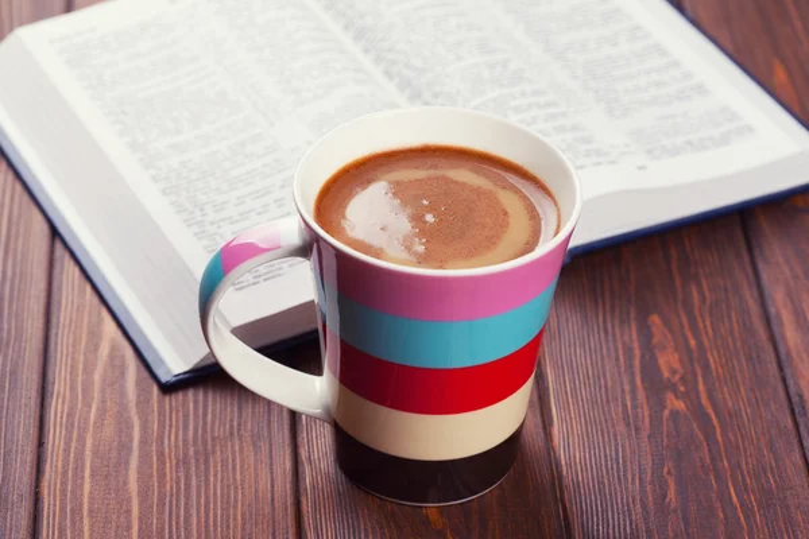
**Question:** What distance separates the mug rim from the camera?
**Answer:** 17.5in

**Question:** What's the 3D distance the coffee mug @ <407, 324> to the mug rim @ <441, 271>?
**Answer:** 1.0in

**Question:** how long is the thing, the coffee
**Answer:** 3.1in

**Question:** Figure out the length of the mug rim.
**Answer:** 3.5in

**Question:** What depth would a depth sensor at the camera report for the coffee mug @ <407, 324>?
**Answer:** 18.1in

